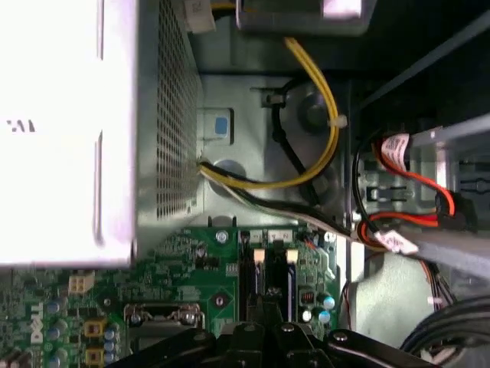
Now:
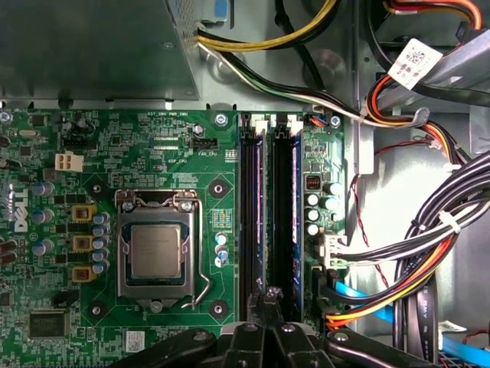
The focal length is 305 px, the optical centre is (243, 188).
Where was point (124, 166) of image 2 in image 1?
[132, 281]
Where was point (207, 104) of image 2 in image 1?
[209, 217]
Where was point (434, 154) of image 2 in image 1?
hidden
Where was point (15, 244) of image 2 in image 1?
[31, 355]
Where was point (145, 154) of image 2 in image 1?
[152, 269]
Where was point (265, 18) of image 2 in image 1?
[263, 136]
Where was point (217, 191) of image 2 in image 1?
[219, 303]
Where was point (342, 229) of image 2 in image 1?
hidden
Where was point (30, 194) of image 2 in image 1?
[45, 308]
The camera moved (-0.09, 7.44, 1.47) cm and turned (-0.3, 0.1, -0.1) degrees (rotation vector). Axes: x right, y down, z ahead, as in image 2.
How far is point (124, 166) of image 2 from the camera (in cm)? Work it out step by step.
Same point in image 1: (132, 281)
Lens distortion: small
Without the rotation = (132, 281) rotated by (0.3, -0.1, 0.1) degrees = (131, 279)
Shift in y = 279 - 166 = 113 px
Pixels from centre = 279 - 188 = 91 px
Depth = (focal length * move down - pixels from centre * move ahead) / shift = (305 * 7.44 - 91 * 1.47) / 113 = (2269.2 - 133.77) / 113 = 2135.43 / 113 = 18.9 cm
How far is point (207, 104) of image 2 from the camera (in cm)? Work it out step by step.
Same point in image 1: (209, 217)
Lens distortion: small
Without the rotation = (209, 217) rotated by (0.3, -0.1, 0.1) degrees = (208, 215)
Shift in y = 215 - 104 = 111 px
Pixels from centre = 215 - 188 = 27 px
Depth = (focal length * move down - pixels from centre * move ahead) / shift = (305 * 7.44 - 27 * 1.47) / 111 = (2269.2 - 39.69) / 111 = 2229.51 / 111 = 20.1 cm
